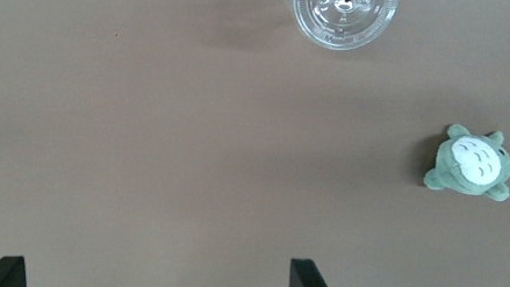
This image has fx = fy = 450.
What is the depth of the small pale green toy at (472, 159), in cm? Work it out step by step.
Physical size ≈ 7.3 cm
Edges: (467, 192), (477, 136)
Size in the image = sqrt((477 - 467)^2 + (192 - 136)^2) = 57 px
Distance = focal length * physical size / size in the image = 450 * 7.3 / 57 = 57.6 cm
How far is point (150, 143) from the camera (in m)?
0.614
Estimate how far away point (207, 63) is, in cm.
58.3
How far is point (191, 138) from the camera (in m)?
0.612
